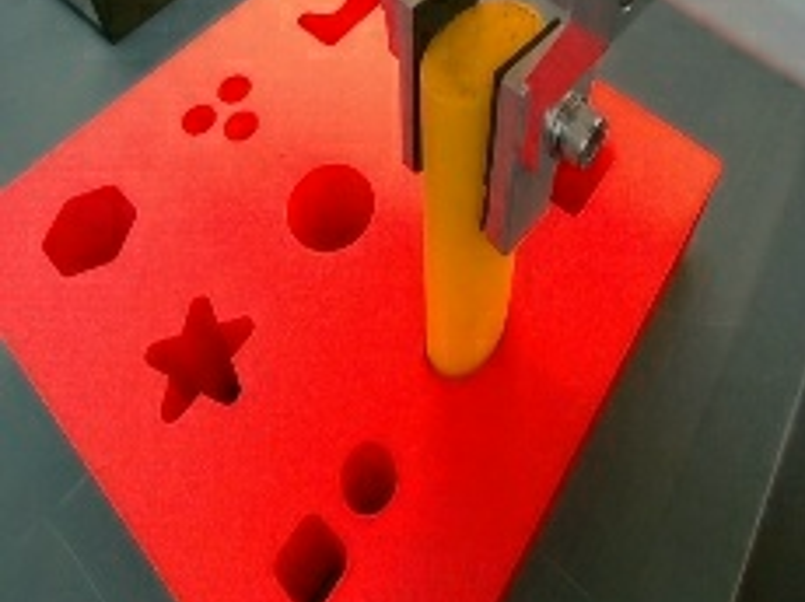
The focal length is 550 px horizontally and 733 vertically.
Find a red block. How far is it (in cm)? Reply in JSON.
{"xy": [239, 362], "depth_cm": 18.9}
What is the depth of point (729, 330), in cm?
25.4
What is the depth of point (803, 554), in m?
0.19
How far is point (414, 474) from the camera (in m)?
0.17
